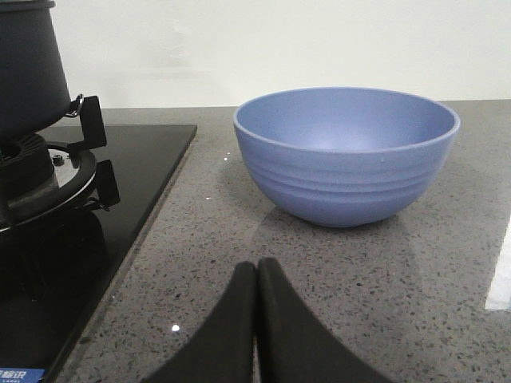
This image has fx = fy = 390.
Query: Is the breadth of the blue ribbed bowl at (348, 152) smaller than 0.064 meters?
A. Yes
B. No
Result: B.
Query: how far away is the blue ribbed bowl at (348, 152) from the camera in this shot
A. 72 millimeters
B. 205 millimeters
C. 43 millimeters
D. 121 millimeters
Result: B.
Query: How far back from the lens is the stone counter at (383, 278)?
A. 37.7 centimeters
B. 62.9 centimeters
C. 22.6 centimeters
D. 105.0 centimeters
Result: C.
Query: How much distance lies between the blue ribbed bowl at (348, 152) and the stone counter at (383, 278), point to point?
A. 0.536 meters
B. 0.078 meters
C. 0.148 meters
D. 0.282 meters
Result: B.
